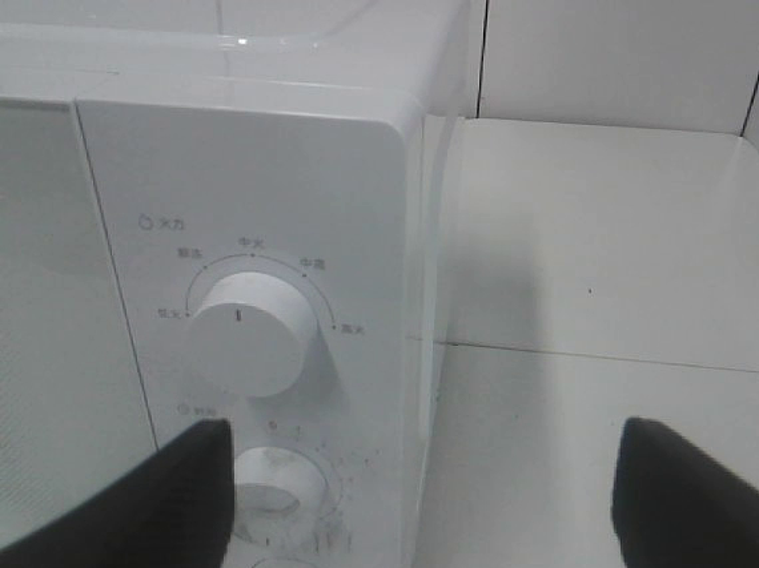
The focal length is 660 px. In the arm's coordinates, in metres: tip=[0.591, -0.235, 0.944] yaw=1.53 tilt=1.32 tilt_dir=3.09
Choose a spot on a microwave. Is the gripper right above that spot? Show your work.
Microwave: at (229, 172)
Going straight down, the gripper lands: below the picture
Gap right in the picture ≈ -0.056 m
Gap up in the picture ≈ 0.100 m
Picture right, in the arm's axes = (cos(yaw), sin(yaw)) = (cos(1.53), sin(1.53)) = (0.041, 0.999)
Picture up, in the arm's axes = (-sin(yaw), cos(yaw)) = (-0.999, 0.041)
Move = gap right * picture right + gap up * picture up = -0.056 * (0.041, 0.999) + 0.100 * (-0.999, 0.041) = (-0.102, -0.052) m
Goal = tip + move = (0.591, -0.235) + (-0.102, -0.052) = (0.489, -0.287) m
Distance to move = sqrt((-0.102)^2 + (-0.052)^2) = 0.114 m
Lined up (within 0.02 m)? 0.114 >= 0.02, so no
